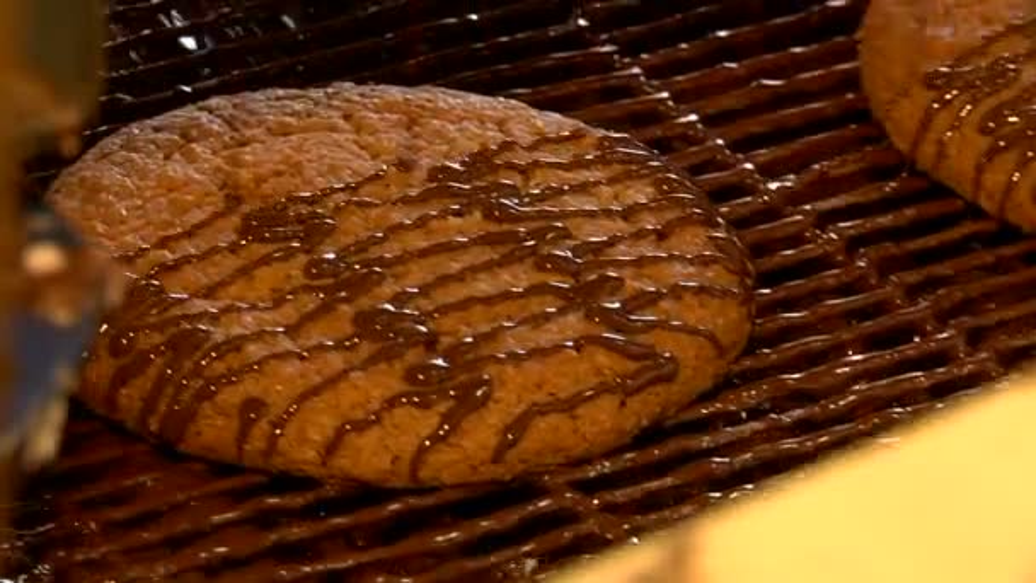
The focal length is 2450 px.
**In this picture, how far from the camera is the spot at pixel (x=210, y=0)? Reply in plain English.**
The distance between the lens and the spot at pixel (x=210, y=0) is 36.1 cm.

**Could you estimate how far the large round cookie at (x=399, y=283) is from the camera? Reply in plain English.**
The large round cookie at (x=399, y=283) is at a depth of 29.1 cm.

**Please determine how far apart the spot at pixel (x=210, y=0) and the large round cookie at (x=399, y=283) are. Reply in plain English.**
Taking depth into account, the spot at pixel (x=210, y=0) and the large round cookie at (x=399, y=283) are 8.8 cm apart.

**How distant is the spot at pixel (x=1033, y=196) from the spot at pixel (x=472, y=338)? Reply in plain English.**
A string stretched from the spot at pixel (x=472, y=338) to the spot at pixel (x=1033, y=196) would measure 7.6 cm.

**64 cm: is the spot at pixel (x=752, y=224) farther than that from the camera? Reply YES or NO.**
NO

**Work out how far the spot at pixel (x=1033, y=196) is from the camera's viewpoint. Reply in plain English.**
The z-distance from the camera to the spot at pixel (x=1033, y=196) is 30.8 cm.

